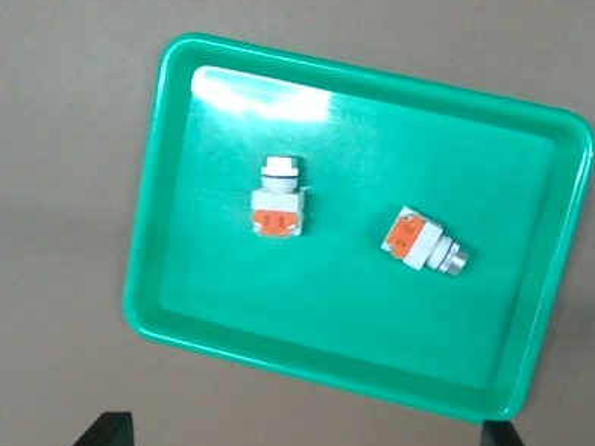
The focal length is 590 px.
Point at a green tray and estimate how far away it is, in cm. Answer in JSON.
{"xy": [317, 307], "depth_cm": 49.7}
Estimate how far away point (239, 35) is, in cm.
46.6
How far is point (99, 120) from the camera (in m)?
0.489
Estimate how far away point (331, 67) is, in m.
0.440
